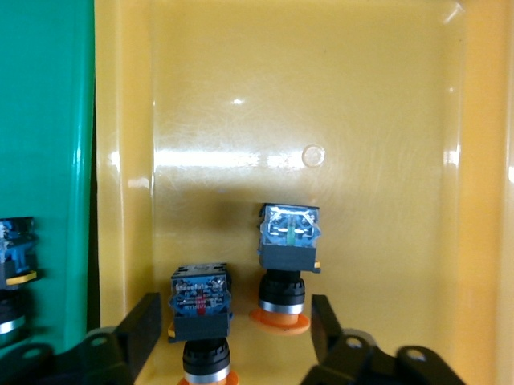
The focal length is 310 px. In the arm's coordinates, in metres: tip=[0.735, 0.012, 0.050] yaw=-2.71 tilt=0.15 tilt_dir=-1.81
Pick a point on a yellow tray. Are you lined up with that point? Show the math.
Yellow tray: pixel (361, 110)
Where the gripper would land: (236, 281)
Error right in the picture: about 0.088 m
Error up in the picture: about 0.118 m
Picture right, in the arm's axes = (cos(yaw), sin(yaw)) = (cos(-2.71), sin(-2.71)) = (-0.908, -0.418)
Picture up, in the arm's axes = (-sin(yaw), cos(yaw)) = (0.418, -0.908)
Move = error right * picture right + error up * picture up = 0.088 * (-0.908, -0.418) + 0.118 * (0.418, -0.908) = (-0.031, -0.144) m
New position = tip + move = (0.735, 0.012) + (-0.031, -0.144) = (0.704, -0.132) m
Distance to move = sqrt((-0.031)^2 + (-0.144)^2) = 0.147 m
Lined up (within 0.02 m)? 0.147 >= 0.02, so no
